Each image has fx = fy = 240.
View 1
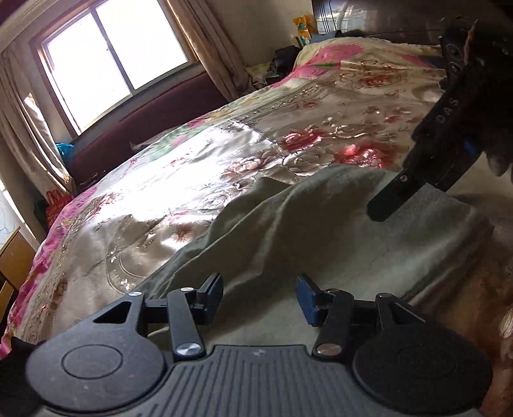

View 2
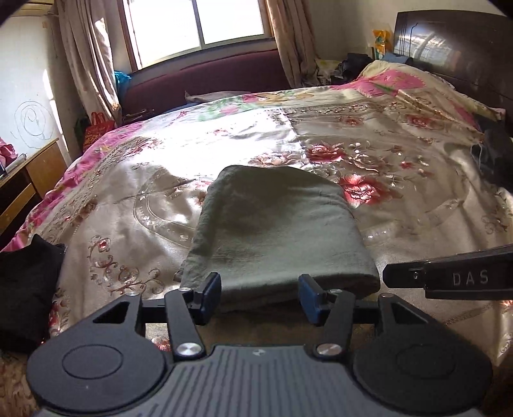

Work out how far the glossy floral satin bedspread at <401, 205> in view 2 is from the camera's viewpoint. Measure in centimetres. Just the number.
31.9
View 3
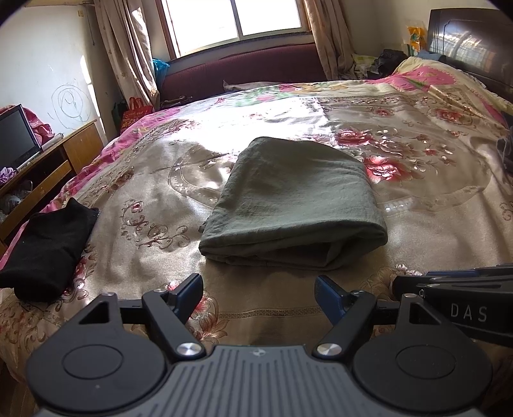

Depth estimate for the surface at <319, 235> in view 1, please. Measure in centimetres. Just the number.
17.6
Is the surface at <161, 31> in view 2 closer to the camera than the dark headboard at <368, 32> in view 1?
Nope.
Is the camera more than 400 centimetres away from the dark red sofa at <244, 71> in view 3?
Nope.
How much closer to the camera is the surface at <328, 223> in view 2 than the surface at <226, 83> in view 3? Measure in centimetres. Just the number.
172.4
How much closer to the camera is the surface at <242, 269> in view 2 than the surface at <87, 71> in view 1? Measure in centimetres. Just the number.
133.3
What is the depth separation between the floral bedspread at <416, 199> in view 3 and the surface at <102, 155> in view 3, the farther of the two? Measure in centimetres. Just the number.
51.6
